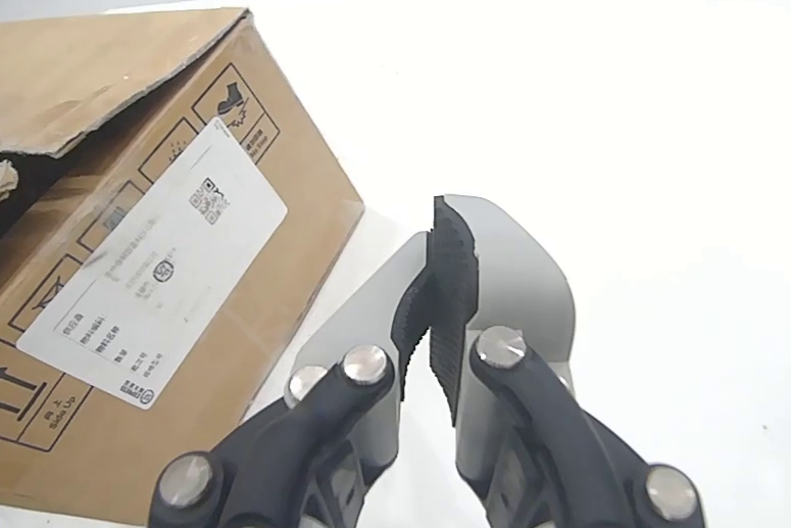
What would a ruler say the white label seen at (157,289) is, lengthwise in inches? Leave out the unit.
4.9
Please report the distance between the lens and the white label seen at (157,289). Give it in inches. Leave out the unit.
8.9
